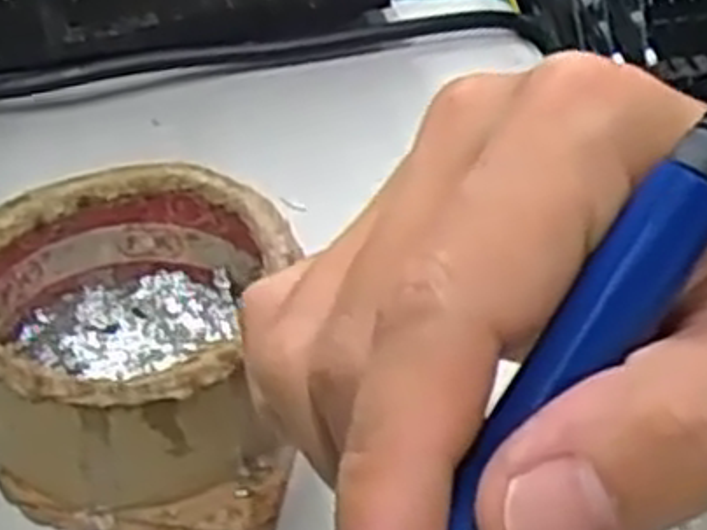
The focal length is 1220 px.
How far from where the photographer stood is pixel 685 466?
0.159m

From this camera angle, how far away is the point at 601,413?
0.535 ft

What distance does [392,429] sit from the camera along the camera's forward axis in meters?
0.165

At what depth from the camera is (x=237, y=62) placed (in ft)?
1.379

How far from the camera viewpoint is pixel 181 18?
420 mm

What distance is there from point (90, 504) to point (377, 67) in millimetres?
206

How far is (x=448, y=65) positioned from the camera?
0.439 m

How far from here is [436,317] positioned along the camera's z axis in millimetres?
168

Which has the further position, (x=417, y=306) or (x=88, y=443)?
(x=88, y=443)

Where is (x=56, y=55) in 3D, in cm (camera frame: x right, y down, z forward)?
(-10.2, -7.2, 41.9)

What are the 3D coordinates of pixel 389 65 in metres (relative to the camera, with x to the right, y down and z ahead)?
(0.013, -0.071, 0.432)

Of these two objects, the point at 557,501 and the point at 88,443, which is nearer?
the point at 557,501

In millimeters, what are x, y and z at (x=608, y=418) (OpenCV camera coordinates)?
(34, 21, 162)

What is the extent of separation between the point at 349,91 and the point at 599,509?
29.1cm

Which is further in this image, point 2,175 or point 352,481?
point 2,175

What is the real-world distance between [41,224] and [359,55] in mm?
154

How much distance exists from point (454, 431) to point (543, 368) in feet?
0.062

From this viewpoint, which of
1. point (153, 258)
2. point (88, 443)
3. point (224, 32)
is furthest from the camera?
point (224, 32)

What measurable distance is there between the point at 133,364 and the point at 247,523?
0.054 m

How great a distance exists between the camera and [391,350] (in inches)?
6.67

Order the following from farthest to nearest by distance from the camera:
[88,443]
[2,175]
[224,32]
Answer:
[224,32] > [2,175] > [88,443]

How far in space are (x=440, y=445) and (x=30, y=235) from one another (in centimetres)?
17.7

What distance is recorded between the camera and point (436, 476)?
16.5 cm
